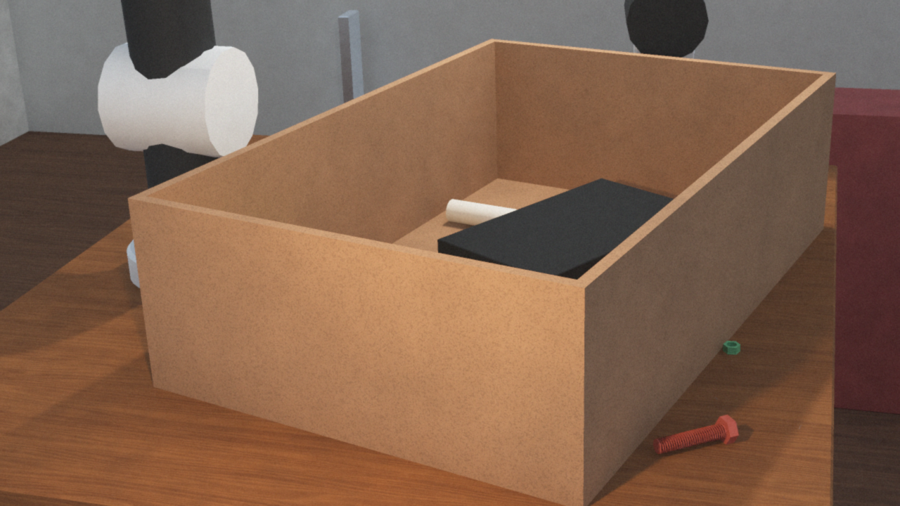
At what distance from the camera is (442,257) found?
892 millimetres

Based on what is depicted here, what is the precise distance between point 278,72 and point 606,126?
331.7cm

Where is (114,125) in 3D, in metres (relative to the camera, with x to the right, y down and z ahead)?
(-0.320, -0.122, 1.231)

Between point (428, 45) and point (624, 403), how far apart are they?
11.840ft

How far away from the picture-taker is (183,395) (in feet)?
3.535

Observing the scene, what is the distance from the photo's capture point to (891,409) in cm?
277.6

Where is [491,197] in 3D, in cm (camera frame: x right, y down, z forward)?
(4.8, -6.5, 149.3)

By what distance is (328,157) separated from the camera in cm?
124.1

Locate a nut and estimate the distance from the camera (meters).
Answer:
(731, 347), 1.110 meters

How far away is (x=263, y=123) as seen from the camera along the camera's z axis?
186.19 inches

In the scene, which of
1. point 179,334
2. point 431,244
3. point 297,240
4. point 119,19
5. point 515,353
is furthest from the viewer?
point 119,19

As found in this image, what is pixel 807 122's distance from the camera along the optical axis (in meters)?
1.246

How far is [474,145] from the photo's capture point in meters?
1.490

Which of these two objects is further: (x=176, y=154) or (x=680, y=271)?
(x=176, y=154)

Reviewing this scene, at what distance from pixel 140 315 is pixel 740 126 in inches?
25.62

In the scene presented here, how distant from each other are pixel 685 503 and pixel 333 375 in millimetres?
277

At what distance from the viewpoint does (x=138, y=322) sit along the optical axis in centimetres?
121.5

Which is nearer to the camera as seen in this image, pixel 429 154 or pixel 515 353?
pixel 515 353
